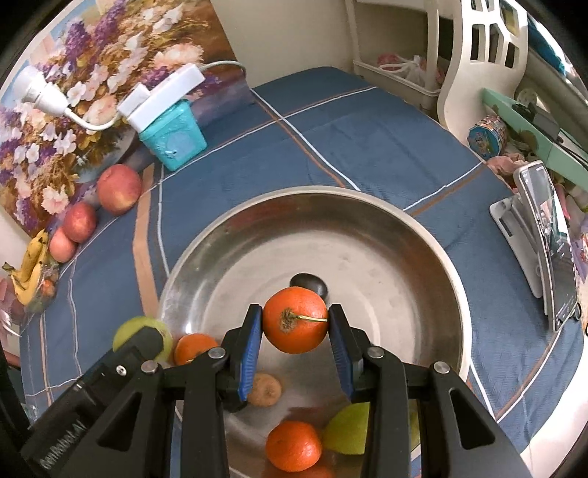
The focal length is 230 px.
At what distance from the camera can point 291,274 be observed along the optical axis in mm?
184

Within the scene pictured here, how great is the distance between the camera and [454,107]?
8.29 inches

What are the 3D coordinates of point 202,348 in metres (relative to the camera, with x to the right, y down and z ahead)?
(-0.066, 0.070, 0.146)

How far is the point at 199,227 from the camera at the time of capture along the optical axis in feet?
0.723

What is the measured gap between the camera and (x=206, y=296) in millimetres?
184

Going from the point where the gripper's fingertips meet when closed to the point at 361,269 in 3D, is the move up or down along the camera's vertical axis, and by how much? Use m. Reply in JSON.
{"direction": "up", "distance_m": 0.023}

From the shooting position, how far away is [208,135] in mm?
307

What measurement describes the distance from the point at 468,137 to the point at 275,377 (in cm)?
37.0

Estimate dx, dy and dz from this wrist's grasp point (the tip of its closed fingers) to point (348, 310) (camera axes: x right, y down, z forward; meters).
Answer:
(0.041, 0.007, 0.034)

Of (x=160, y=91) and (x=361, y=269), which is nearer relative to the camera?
(x=361, y=269)

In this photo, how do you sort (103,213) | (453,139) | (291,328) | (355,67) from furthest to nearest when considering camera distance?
(355,67) > (103,213) > (453,139) > (291,328)

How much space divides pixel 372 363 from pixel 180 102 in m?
0.339

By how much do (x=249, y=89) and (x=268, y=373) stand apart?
40.2 centimetres

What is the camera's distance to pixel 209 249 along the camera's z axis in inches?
7.17

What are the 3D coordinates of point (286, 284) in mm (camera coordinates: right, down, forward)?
(-5, 26, 181)

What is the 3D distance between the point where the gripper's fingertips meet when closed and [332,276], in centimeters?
5.9

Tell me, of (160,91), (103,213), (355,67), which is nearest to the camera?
(160,91)

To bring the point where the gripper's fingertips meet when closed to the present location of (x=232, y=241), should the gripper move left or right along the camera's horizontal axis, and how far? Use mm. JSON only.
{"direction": "left", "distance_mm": 53}

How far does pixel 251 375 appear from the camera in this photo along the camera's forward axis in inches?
3.00

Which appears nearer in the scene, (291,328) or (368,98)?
(291,328)

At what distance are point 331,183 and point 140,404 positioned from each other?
0.220m

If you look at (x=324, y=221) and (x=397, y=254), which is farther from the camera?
(x=324, y=221)

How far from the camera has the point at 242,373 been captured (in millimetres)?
69

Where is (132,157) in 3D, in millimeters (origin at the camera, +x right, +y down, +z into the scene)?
(-283, -167, 298)

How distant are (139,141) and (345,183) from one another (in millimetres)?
344

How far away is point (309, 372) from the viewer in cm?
14.9

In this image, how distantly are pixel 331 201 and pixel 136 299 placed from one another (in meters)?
0.226
